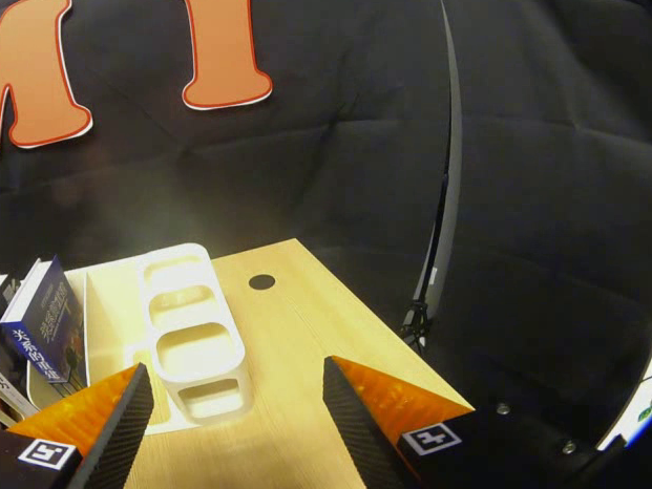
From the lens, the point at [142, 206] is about 526 millimeters away.
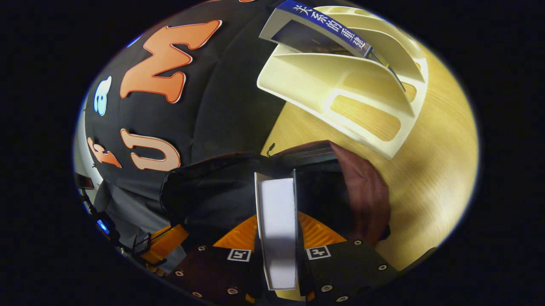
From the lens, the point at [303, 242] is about 79 millimeters away.
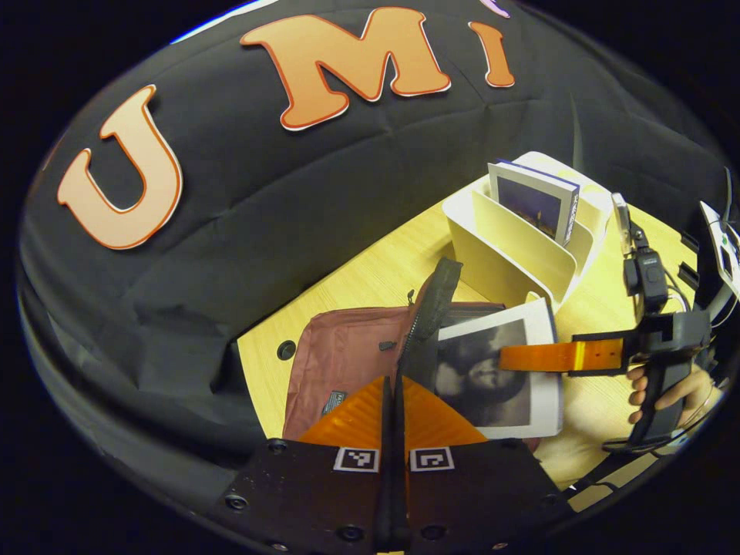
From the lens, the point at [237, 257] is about 451 millimeters away.
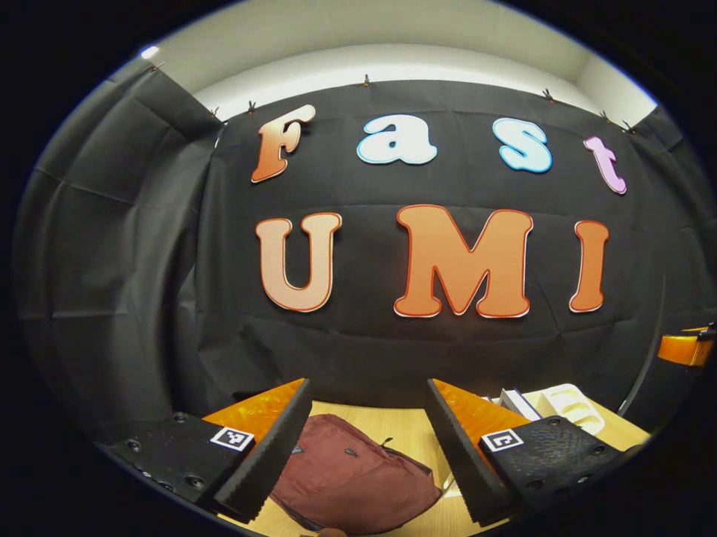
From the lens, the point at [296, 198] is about 685 millimeters away.
